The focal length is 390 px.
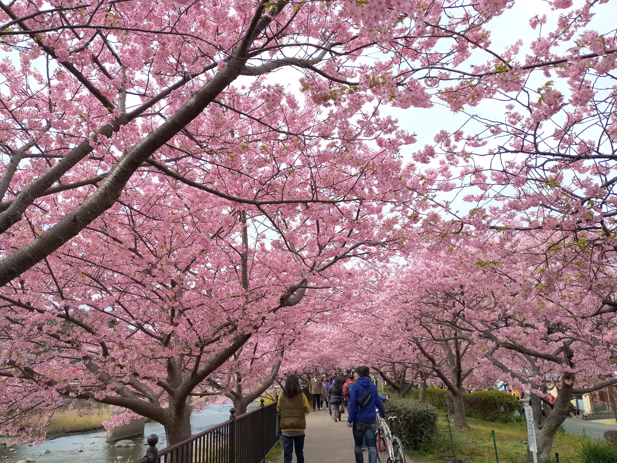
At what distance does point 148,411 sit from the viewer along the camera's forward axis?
759 centimetres

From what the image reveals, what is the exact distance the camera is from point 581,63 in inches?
155

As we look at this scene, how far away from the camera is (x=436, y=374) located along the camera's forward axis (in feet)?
59.8

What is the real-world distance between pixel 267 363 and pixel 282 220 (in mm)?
8047

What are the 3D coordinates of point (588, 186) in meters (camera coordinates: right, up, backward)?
(3.48, 0.56, -4.91)

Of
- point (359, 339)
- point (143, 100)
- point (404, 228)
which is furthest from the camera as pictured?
point (359, 339)

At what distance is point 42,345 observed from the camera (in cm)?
703

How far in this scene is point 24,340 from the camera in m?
6.50

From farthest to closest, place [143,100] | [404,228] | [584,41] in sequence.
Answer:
[404,228], [143,100], [584,41]

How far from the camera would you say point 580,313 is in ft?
25.4

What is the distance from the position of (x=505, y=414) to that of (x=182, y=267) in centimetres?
1846

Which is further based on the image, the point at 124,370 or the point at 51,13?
the point at 124,370

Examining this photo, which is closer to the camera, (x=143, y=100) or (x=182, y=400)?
(x=143, y=100)

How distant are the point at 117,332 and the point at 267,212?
4.18 m

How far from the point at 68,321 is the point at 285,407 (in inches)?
162

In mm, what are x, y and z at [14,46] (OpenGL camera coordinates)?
(-2788, 1747, -3729)

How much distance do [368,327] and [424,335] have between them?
8.09 feet

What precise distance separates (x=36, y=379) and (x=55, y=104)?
4424 millimetres

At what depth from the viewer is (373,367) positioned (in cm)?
1916

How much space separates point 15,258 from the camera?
3094 millimetres

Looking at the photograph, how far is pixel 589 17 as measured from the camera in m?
4.36

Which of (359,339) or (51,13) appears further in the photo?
(359,339)

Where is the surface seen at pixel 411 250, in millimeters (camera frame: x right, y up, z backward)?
(2227, -399, -8477)
